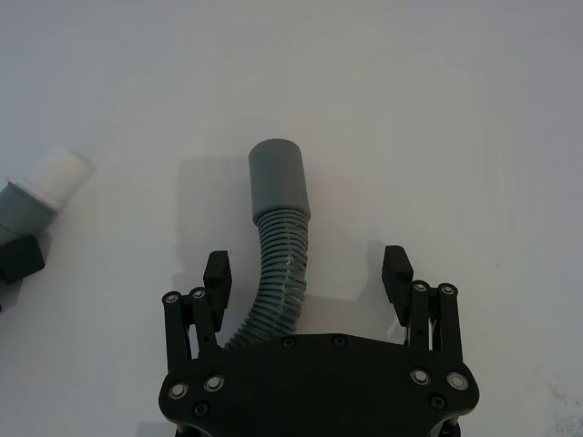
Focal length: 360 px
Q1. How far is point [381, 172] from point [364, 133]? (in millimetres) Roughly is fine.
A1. 29

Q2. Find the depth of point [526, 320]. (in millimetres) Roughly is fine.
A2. 168

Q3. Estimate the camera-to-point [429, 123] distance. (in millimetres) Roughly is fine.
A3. 221

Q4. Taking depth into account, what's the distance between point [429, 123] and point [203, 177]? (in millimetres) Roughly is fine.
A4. 142

